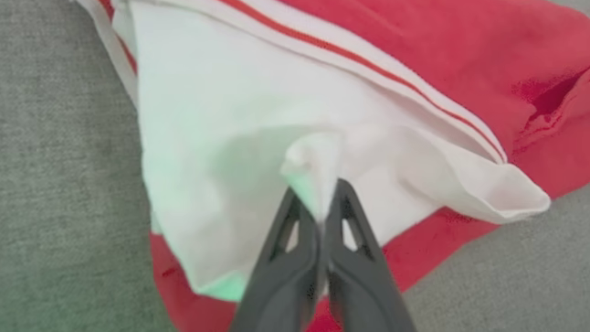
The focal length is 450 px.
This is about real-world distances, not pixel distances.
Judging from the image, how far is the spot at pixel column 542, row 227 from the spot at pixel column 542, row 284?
approx 1.3 inches

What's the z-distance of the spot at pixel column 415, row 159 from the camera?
The camera is 7.4 inches from the spot at pixel column 415, row 159.

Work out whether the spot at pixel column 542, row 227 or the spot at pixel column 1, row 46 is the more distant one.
The spot at pixel column 542, row 227 is further away.

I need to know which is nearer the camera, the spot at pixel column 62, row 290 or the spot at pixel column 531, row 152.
The closer one is the spot at pixel column 62, row 290.

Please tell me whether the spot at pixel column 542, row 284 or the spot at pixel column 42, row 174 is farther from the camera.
The spot at pixel column 542, row 284 is deeper.

